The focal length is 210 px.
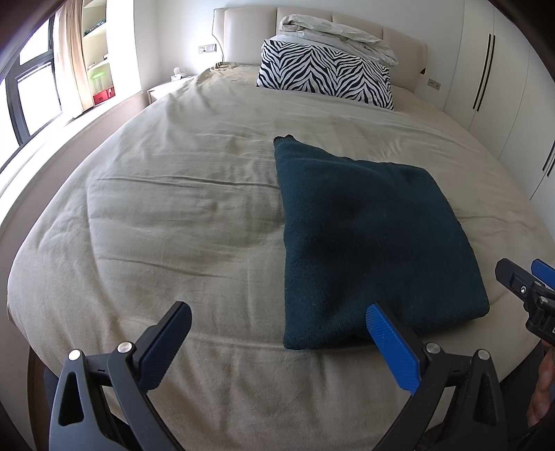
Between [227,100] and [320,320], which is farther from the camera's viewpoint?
[227,100]

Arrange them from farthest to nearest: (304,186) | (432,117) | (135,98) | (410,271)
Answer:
(135,98), (432,117), (304,186), (410,271)

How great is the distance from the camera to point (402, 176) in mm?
262

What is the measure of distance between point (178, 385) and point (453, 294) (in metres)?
0.26

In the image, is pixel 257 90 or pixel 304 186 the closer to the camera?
pixel 304 186

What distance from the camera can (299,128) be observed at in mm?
419

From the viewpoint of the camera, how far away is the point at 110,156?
1.098 ft

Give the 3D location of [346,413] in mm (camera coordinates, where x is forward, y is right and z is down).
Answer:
(119, 54, 138)

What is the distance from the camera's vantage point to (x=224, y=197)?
0.853 ft

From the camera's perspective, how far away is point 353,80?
66.9cm

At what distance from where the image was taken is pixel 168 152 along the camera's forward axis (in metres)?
0.33

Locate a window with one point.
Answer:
(31, 101)

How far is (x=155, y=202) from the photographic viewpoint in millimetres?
248

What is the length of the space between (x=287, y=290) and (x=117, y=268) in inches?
7.32

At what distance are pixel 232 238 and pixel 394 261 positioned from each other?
162 millimetres

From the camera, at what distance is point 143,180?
27.7cm

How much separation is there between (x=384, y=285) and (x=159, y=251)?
8.69 inches

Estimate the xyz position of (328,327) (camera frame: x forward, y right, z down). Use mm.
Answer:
(131, 34, 60)
